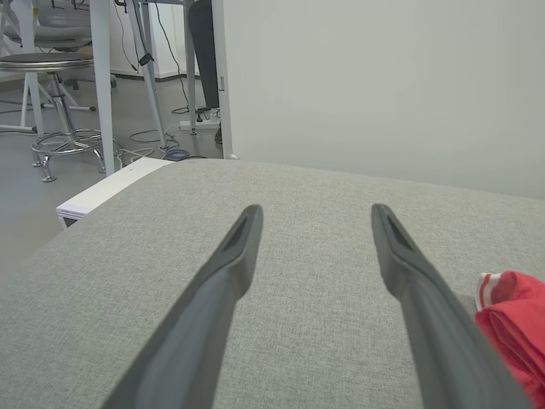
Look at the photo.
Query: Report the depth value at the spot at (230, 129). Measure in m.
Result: It's 0.796 metres away.
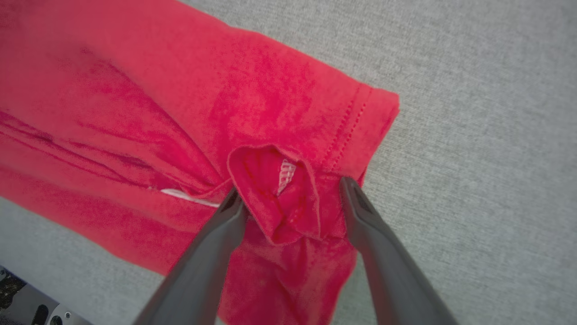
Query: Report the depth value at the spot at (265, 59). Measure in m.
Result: It's 0.101 metres away.
